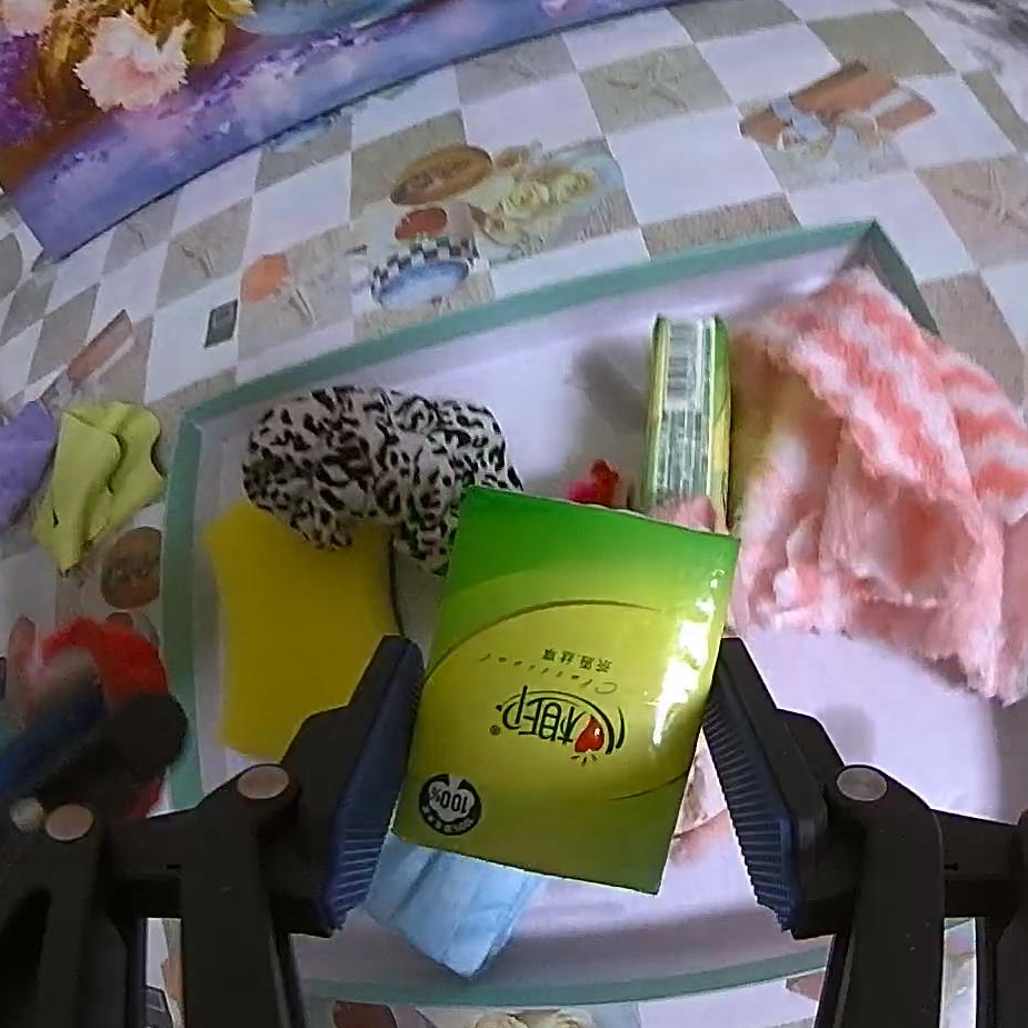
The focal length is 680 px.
<question>To drag a selection box from the center of the blue face mask to the center of the yellow sponge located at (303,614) in top-origin pixel coordinates, would the y displacement be negative or positive?</question>
<answer>Negative.</answer>
<question>If the photo were cut vertically halfway between the yellow sponge and the green tissue pack, would the green tissue pack be on the left or right piece?</question>
<answer>Right.</answer>
<question>Which way should the gripper drift, left or right, to steer clear of the yellow sponge?</question>
<answer>Right.</answer>
